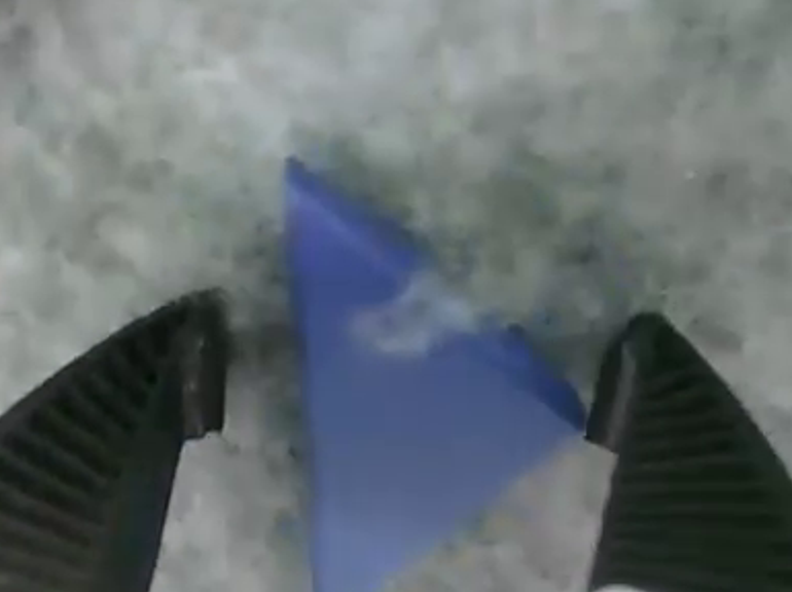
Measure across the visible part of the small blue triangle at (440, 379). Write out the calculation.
True span ≈ 3.1 cm
Endpoints: (304, 390), (552, 371)
Apparent span = √((552 − 304)² + (390 − 371)²) = 249 px
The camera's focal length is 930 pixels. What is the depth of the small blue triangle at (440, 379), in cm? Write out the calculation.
Distance = focal length × true span / apparent span = 930 × 3.1 / 249 = 11.6 cm
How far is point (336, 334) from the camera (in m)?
0.111
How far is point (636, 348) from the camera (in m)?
0.108
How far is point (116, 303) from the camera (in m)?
0.114
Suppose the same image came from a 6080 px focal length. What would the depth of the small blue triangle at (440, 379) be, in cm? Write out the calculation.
Distance = focal length × true span / apparent span = 6080 × 3.1 / 249 = 75.7 cm
